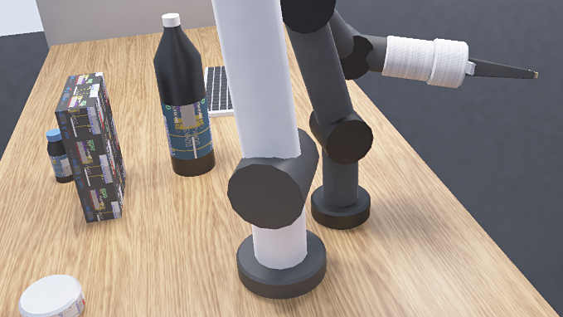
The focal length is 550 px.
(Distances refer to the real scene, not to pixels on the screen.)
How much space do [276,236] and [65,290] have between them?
31.1 cm

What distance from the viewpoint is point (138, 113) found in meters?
1.362

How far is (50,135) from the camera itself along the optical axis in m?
1.053

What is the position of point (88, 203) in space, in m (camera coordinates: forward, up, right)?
(0.963, -0.079, -0.337)

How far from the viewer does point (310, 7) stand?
72.6 cm

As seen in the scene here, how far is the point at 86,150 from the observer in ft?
2.993

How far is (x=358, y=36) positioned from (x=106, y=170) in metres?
0.479

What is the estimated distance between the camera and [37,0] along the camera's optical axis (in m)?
1.778

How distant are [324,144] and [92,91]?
405mm

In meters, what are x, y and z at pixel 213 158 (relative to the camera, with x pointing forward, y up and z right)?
(1.115, -0.001, -0.137)

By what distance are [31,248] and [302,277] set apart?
47.2 cm

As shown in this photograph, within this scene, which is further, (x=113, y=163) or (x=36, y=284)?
(x=113, y=163)

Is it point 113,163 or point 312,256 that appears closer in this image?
point 312,256

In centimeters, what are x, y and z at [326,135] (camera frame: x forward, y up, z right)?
(83.9, 3.5, 6.8)

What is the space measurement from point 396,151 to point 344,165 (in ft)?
0.944

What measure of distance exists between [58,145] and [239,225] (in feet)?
1.311

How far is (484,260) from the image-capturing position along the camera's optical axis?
0.843 metres

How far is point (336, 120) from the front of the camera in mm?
839

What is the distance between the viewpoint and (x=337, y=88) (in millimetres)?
813

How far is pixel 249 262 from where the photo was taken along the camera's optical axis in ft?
2.681
